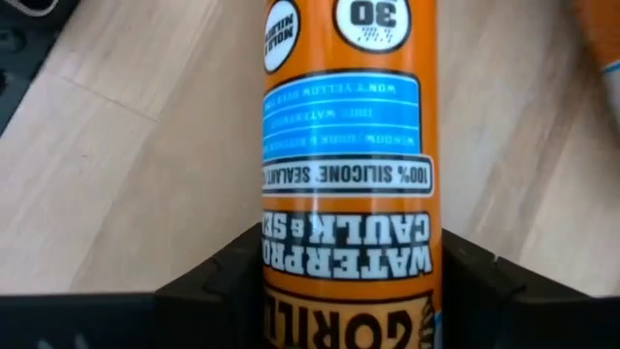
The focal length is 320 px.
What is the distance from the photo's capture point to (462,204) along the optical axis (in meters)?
0.10

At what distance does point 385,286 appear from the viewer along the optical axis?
0.213ft

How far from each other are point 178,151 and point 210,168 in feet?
0.04

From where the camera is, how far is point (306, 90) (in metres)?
0.07

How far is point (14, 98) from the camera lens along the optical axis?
3.91 inches

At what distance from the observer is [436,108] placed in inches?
3.00

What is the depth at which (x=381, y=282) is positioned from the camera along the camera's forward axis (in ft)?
0.21

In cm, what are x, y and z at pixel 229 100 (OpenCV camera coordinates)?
(-2.7, -2.4, 10.0)

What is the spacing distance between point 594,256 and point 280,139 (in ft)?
0.36

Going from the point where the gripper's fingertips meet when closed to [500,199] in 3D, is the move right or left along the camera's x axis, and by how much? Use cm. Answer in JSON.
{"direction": "right", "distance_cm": 5.2}

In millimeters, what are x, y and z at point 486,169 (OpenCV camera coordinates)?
(58, -2, 103)

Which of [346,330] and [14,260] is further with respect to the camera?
[14,260]

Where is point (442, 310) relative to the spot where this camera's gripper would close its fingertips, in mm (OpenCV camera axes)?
(22, 15, -32)

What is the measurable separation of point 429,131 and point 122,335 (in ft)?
0.22

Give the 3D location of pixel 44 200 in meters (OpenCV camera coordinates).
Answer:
(-0.084, 0.007, 0.097)

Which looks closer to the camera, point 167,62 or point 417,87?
point 417,87

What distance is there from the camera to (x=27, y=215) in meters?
0.10

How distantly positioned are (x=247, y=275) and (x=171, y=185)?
0.05m

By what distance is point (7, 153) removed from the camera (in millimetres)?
97

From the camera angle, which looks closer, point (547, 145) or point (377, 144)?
point (377, 144)

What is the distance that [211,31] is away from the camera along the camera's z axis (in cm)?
10.1

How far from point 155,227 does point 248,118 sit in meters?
0.04

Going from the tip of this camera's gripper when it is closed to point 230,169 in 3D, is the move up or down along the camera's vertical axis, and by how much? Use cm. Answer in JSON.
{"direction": "up", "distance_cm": 2.1}

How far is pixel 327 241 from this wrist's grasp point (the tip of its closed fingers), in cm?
4.4
